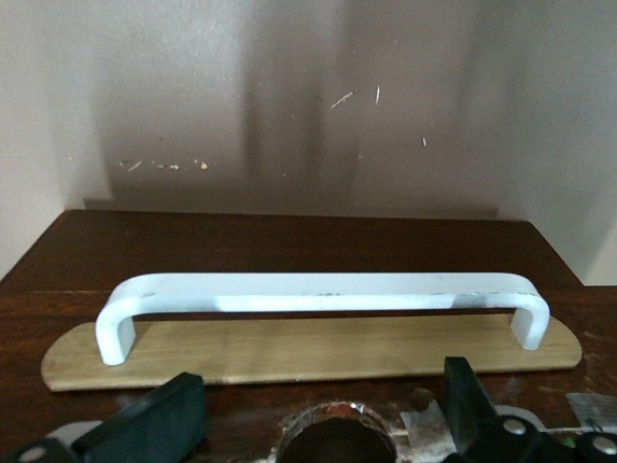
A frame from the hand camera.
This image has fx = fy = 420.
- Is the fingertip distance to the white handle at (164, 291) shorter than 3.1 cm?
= no
